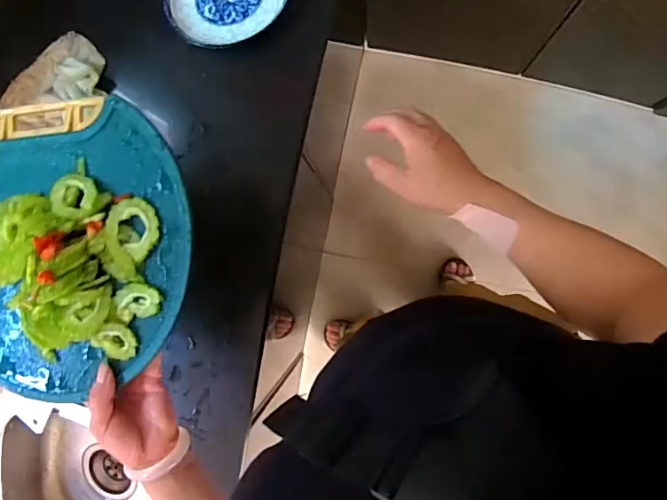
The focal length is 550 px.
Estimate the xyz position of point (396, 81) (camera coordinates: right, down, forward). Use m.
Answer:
(0.157, -0.430, 1.339)

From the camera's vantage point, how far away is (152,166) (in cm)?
42.8

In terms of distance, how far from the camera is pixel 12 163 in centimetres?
43.8

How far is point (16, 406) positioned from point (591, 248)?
2.457 ft

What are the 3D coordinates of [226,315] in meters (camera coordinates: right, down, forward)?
(-0.131, 0.080, 0.657)

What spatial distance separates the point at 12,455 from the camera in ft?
2.579

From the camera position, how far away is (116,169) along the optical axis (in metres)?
0.430

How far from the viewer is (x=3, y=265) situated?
0.409 metres

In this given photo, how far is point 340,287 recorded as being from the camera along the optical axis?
1325 mm

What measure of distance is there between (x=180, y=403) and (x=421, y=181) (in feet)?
1.351

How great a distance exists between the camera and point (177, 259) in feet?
1.409

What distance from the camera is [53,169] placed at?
437 millimetres

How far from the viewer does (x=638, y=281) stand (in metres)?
0.375

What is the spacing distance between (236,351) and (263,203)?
0.184 m

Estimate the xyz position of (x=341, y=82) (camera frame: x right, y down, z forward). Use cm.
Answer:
(1.6, -42.4, 133.6)
